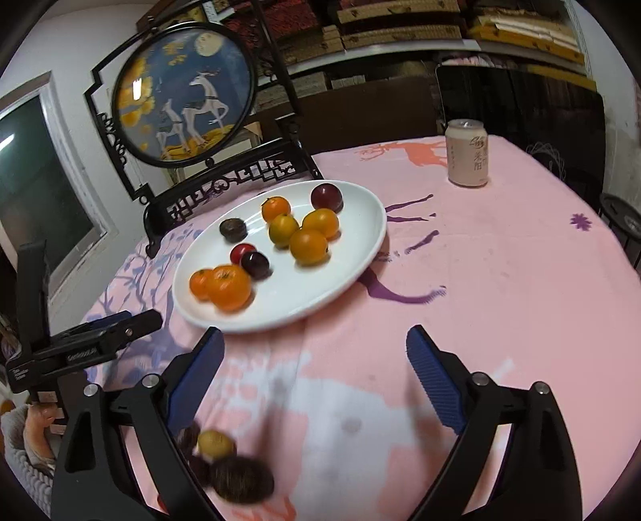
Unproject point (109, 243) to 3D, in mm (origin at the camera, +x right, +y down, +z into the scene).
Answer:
(-1117, -96, 979)

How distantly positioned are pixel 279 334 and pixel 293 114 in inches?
15.57

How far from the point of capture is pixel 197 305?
0.795 feet

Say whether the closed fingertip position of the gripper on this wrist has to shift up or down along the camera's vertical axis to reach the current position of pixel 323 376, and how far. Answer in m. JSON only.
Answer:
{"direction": "down", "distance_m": 0.047}

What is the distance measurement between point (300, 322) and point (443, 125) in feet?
3.550

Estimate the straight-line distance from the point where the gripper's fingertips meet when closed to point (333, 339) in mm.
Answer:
64

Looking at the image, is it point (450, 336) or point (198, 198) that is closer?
point (450, 336)

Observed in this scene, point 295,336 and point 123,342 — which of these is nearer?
point 123,342

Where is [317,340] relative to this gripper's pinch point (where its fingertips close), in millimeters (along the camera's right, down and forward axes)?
(-1, 26, 61)

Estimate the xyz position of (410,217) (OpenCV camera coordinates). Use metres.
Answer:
(0.112, -0.052, 0.277)

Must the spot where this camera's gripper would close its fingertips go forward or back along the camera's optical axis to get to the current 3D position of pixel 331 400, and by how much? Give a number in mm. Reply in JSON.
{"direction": "forward", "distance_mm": 21}

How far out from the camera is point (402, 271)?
0.220 meters

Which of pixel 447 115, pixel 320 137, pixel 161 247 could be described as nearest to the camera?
pixel 161 247

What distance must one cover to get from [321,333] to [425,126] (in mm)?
1065

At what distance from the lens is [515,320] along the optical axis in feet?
0.462

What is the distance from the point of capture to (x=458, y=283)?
0.188 metres

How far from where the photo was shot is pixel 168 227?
0.492 metres

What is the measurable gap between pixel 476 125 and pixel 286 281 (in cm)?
32.5

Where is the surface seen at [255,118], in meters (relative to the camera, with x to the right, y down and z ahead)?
(-0.313, -0.723, 1.073)

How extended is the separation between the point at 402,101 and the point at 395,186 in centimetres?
81.0

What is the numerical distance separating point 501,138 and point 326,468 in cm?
67.4

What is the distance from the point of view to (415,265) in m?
0.220

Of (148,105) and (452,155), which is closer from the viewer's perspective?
(452,155)

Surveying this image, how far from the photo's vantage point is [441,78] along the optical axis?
26.74 inches

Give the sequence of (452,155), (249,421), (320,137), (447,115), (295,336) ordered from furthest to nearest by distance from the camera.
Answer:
1. (320,137)
2. (447,115)
3. (452,155)
4. (295,336)
5. (249,421)

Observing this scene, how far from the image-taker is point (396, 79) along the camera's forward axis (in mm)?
799

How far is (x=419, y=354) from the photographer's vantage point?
0.098 m
